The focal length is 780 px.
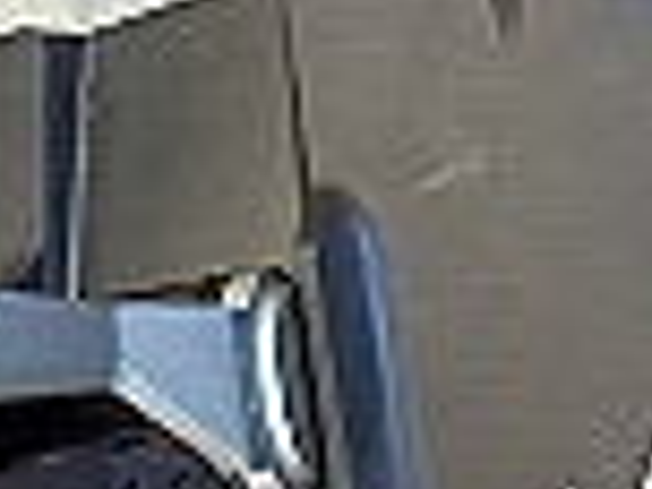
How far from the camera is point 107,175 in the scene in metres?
0.56

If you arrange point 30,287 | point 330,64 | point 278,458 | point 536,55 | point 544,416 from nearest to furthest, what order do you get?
point 278,458 → point 544,416 → point 536,55 → point 330,64 → point 30,287

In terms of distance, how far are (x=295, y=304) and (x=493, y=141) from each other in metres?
0.14

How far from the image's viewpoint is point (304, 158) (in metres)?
0.47

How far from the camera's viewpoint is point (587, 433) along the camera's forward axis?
1.255 feet

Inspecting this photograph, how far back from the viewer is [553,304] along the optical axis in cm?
40.3

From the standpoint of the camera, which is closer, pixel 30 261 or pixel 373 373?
pixel 373 373

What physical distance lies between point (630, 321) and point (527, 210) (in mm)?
77

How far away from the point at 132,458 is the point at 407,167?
228mm

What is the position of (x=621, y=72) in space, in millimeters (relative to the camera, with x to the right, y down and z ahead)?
(157, -92, 425)

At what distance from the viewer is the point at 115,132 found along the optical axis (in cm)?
57.1

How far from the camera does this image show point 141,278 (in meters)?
0.52

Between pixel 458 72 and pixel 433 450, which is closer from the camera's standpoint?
pixel 433 450

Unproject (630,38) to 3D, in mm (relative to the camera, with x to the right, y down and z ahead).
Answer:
(163, -110, 427)

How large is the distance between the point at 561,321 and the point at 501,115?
0.390ft

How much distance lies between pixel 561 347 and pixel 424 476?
9.5 centimetres

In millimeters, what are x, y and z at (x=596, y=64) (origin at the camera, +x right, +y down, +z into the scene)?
(145, -97, 430)

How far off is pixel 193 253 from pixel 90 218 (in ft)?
0.32

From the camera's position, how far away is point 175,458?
1.045 ft

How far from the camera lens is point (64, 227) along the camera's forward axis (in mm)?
540

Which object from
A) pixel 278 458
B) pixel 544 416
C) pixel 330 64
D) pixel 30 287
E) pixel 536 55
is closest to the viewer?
pixel 278 458

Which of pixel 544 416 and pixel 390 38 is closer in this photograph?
pixel 544 416

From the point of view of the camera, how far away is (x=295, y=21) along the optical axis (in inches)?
19.49
